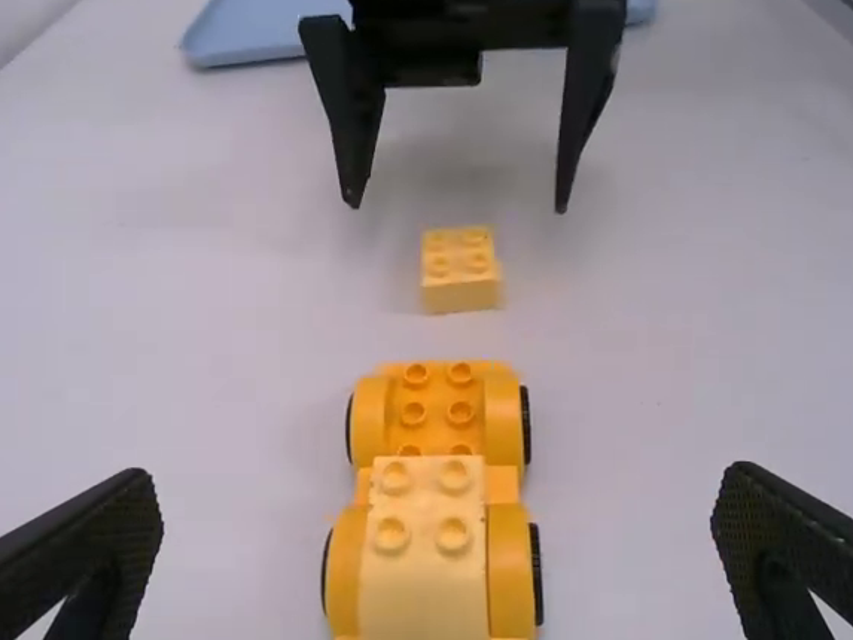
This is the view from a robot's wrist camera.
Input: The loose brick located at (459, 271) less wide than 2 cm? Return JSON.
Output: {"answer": false}
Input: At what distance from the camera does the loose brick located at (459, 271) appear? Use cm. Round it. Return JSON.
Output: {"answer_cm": 25}
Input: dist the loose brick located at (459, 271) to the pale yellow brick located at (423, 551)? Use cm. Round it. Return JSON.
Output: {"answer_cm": 12}
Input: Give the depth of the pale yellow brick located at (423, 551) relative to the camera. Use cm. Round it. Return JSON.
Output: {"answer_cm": 15}
